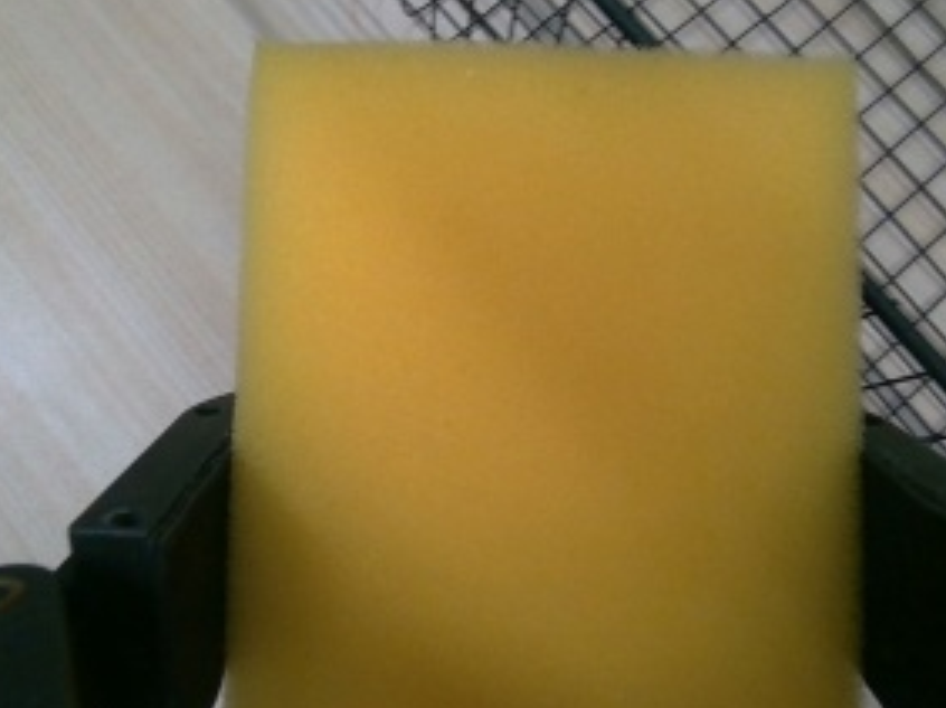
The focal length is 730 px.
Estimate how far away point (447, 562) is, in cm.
7.2
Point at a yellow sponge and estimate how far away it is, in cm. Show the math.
Pixel: (548, 414)
Opposite edges: (239, 412), (860, 412)
Apparent size = 860 - 239 = 621 px
Real size ~ 6.5 cm
Distance = focal length * real size / apparent size = 730 * 6.5 / 621 = 7.6 cm
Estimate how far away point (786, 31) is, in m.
0.209
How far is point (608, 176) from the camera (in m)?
0.073
